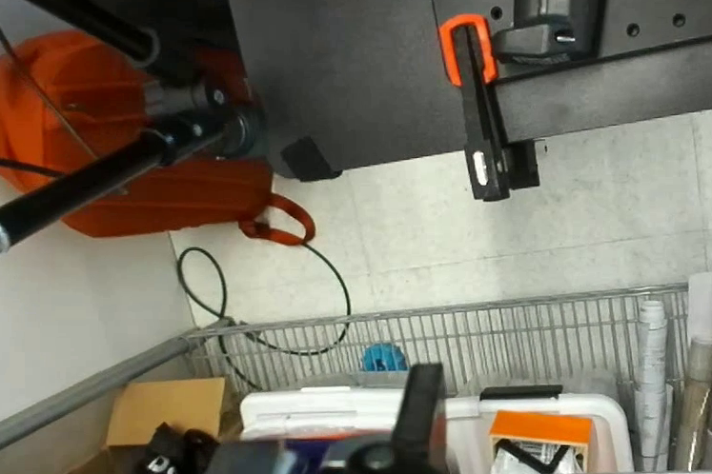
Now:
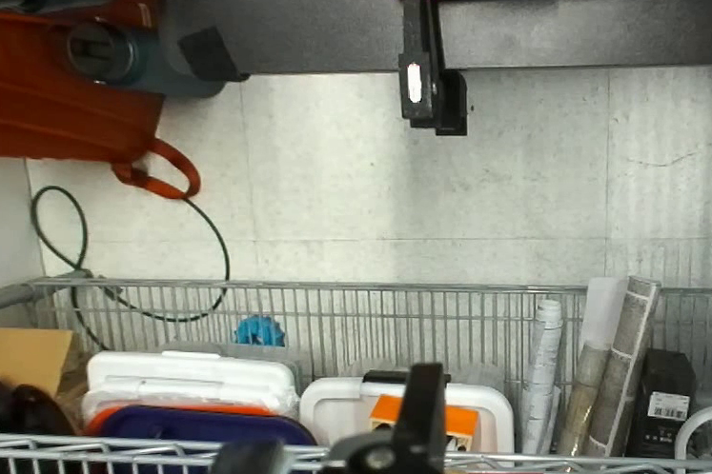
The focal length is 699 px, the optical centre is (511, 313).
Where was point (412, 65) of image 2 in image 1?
[476, 152]
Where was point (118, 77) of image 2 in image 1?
[234, 150]
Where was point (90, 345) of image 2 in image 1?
[240, 384]
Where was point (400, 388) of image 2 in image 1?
[513, 403]
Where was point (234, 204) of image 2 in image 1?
[347, 242]
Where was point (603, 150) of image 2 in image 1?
[690, 143]
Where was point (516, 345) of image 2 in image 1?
[624, 346]
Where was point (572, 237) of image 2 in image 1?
[668, 233]
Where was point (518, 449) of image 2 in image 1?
[636, 450]
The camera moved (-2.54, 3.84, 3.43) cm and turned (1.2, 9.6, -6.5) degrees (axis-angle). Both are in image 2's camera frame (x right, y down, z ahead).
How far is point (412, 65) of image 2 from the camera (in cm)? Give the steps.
Same point in image 1: (476, 152)
Lens distortion: small
Corrected for the turn = (476, 152) rotated by (-1.2, -9.6, 6.5) degrees = (375, 155)
Shift in y = 155 − 65 = 90 px
Pixels from centre = 155 − 313 = -158 px
Depth = (focal length × move down − pixels from centre × move ahead) / shift = (699 × 3.84 − (-158) × 3.43) / 90 = (2684.16 − (-541.94)) / 90 = 3226.1 / 90 = 35.8 cm
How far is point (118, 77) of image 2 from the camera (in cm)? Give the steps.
Same point in image 1: (234, 150)
Lens distortion: small
Corrected for the turn = (234, 150) rotated by (-1.2, -9.6, 6.5) degrees = (112, 113)
Shift in y = 113 − 77 = 36 px
Pixels from centre = 113 − 313 = -200 px
Depth = (focal length × move down − pixels from centre × move ahead) / shift = (699 × 3.84 − (-200) × 3.43) / 36 = (2684.16 − (-686)) / 36 = 3370.16 / 36 = 93.6 cm
